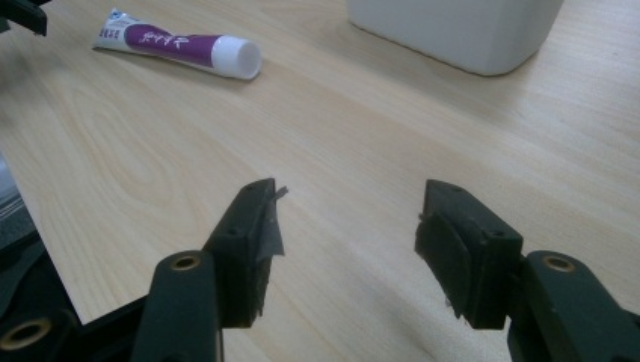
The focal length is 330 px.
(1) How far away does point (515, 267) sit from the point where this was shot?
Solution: 7.2 centimetres
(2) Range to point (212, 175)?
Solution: 19.6 centimetres
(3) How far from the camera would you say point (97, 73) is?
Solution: 28.7 centimetres
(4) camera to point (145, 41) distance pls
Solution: 26.4 centimetres
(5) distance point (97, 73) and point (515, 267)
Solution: 34.1 centimetres
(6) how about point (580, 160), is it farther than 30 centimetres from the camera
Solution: Nope
